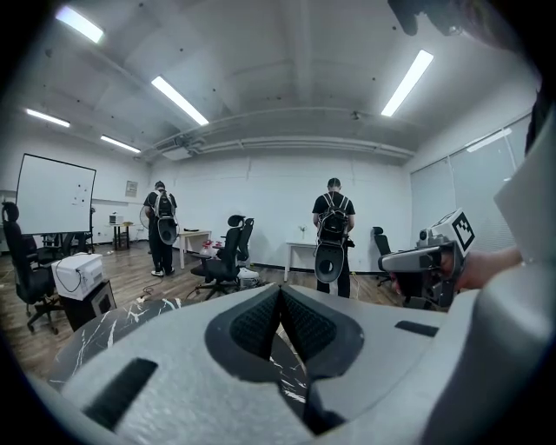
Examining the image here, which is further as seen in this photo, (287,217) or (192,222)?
(192,222)

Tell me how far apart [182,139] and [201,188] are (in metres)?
1.464

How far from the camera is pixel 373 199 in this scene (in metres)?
2.573

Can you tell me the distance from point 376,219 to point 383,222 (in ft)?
0.656

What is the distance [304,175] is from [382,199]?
1.922 meters

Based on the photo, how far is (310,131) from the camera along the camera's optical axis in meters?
2.701

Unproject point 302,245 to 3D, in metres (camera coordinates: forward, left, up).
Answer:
(2.390, -0.468, -0.456)

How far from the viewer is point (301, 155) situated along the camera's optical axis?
2926 millimetres

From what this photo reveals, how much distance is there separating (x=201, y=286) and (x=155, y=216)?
1409mm

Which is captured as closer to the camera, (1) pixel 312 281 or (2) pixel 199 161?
(1) pixel 312 281

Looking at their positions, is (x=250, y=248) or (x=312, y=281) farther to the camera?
(x=250, y=248)

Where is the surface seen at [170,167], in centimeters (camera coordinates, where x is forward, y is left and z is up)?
(366.4, 375.5, 189.4)

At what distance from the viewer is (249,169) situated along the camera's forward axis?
10.288 feet

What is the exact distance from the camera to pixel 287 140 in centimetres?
242.5

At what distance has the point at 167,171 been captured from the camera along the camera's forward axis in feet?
12.097

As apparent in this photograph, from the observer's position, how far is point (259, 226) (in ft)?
9.964

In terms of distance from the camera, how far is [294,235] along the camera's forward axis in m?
2.884

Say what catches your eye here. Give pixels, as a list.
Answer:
- table [113,325]
